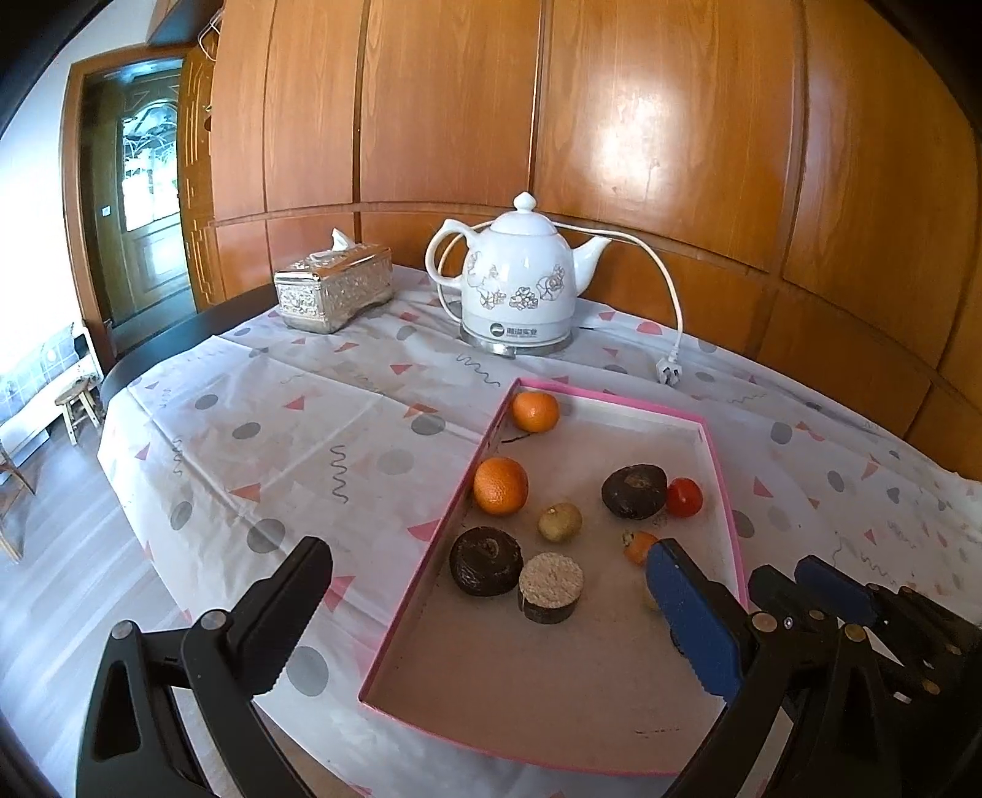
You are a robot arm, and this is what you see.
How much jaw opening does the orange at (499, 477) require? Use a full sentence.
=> A gripper closing on the orange at (499, 477) needs an opening of about 0.036 meters.
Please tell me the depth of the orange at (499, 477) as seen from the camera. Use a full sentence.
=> The image puts the orange at (499, 477) at a depth of 0.238 meters.
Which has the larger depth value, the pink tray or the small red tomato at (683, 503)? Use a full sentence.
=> Given the pink tray and the small red tomato at (683, 503), the farther one from the lens is the small red tomato.
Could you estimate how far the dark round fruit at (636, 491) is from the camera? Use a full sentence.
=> From the viewpoint of this photo, the dark round fruit at (636, 491) is 0.244 meters away.
